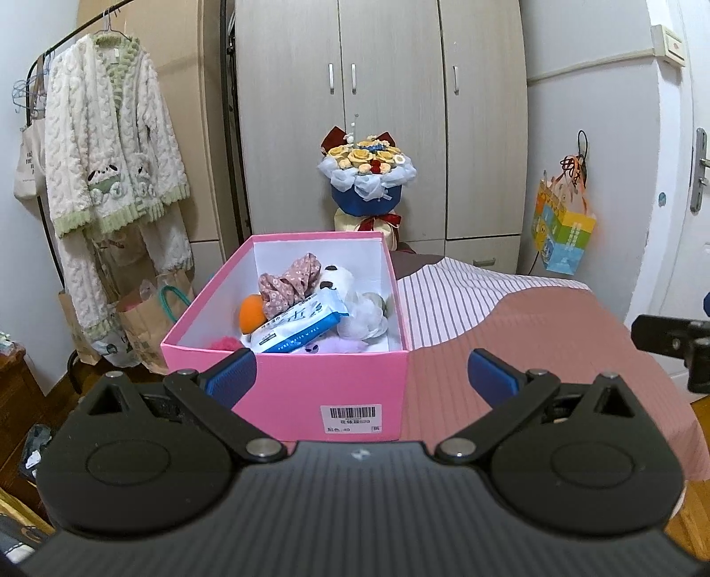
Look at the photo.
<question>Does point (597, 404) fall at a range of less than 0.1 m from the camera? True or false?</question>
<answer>true</answer>
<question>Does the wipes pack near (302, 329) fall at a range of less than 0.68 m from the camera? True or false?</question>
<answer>true</answer>
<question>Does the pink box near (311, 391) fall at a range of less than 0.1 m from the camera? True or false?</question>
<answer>false</answer>
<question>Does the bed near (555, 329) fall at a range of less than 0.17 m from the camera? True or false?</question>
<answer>false</answer>
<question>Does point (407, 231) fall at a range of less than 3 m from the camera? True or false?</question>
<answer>true</answer>
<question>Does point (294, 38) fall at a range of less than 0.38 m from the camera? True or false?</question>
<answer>false</answer>
